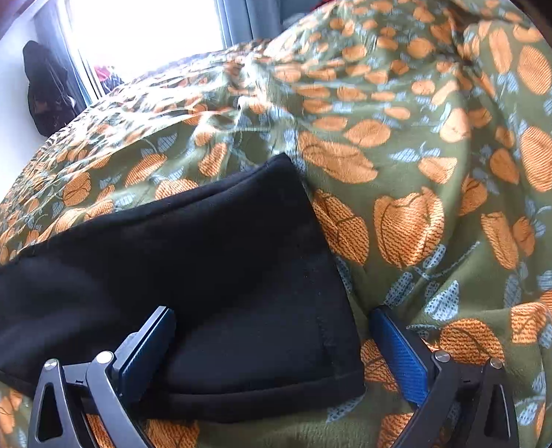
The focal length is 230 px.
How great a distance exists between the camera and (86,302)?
0.348ft

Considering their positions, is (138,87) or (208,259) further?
(138,87)

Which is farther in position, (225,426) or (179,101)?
(179,101)

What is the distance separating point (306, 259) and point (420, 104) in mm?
247

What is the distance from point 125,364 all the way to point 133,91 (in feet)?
3.349

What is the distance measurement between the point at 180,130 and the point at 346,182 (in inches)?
8.26

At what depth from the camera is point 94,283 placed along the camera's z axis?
0.372ft

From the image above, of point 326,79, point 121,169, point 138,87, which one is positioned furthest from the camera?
point 138,87

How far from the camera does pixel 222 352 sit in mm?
90

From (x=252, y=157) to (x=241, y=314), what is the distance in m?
0.117

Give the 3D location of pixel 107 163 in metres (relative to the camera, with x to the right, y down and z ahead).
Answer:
(-0.221, -0.086, 0.230)

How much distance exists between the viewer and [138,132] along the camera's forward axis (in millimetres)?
324

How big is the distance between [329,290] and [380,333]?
0.110ft

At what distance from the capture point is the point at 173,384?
78 mm

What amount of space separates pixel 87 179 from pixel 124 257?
0.674ft

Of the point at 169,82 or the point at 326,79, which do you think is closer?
the point at 326,79

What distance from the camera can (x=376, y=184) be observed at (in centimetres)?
13.2

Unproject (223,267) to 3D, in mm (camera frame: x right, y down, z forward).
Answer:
(-28, 23, 117)

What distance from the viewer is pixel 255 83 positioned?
31.9cm

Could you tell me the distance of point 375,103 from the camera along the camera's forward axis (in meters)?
0.219

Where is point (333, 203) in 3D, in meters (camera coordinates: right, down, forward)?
(0.034, -0.012, 0.129)

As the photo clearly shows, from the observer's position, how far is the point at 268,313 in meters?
0.101

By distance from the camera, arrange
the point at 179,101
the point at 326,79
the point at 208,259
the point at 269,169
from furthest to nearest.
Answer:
the point at 179,101, the point at 326,79, the point at 269,169, the point at 208,259
